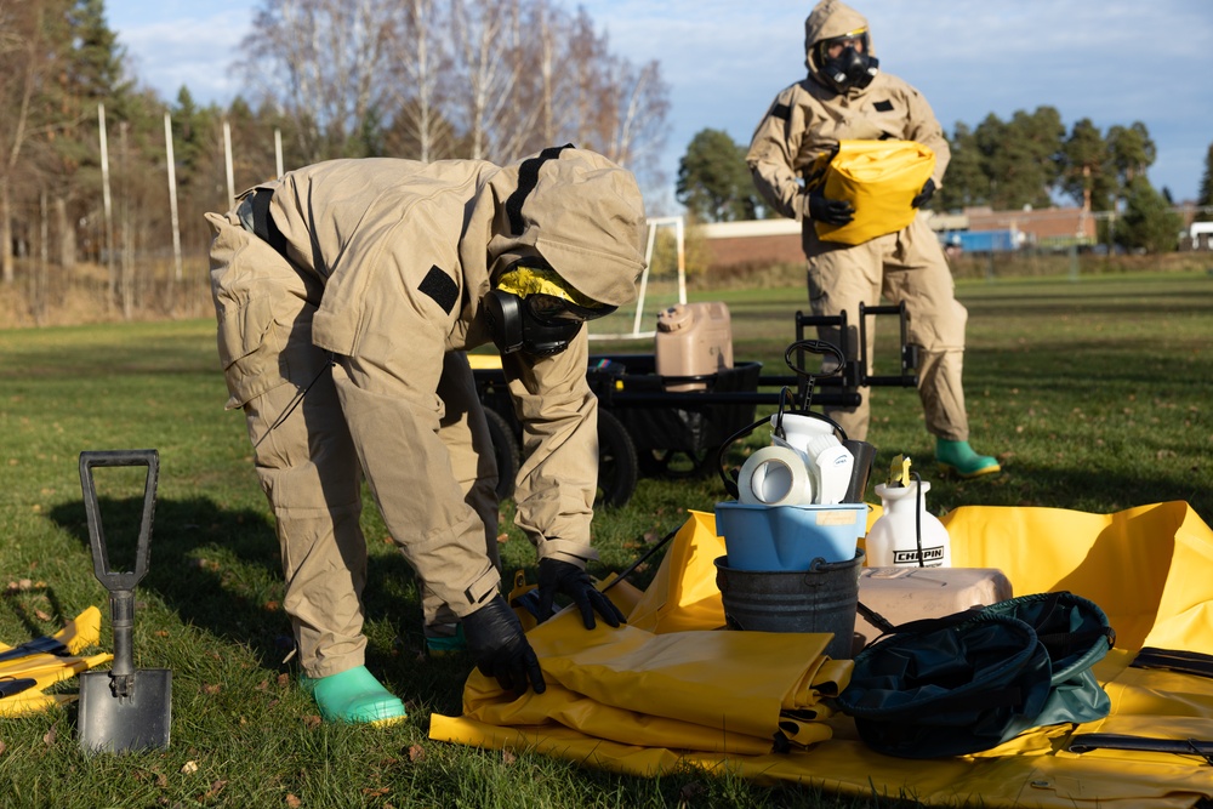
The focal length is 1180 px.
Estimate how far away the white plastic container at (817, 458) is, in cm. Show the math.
Edge pixels: (784, 412), (843, 502)
True size ≈ 31.1 cm
Size in the image = √((843 - 784)² + (502 - 412)²) = 108 px
Distance = focal length × true size / size in the image = 1180 × 31.1 / 108 = 339.8 cm
